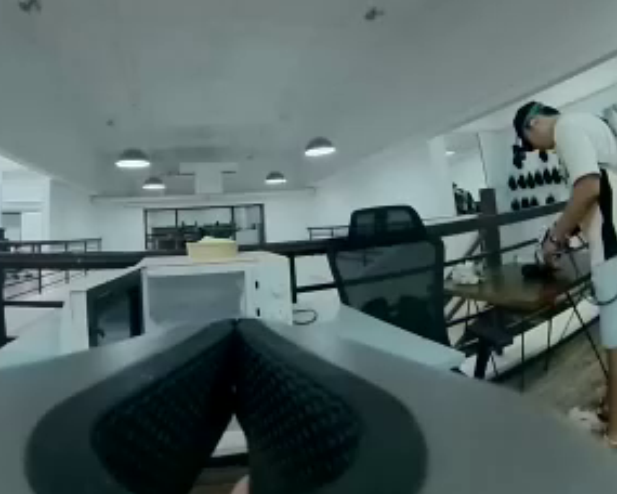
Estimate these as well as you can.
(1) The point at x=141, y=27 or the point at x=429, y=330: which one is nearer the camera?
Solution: The point at x=429, y=330.
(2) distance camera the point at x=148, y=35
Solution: 2.95 m.
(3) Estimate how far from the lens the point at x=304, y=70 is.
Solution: 4.24 m.
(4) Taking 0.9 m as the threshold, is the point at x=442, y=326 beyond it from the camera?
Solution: Yes.
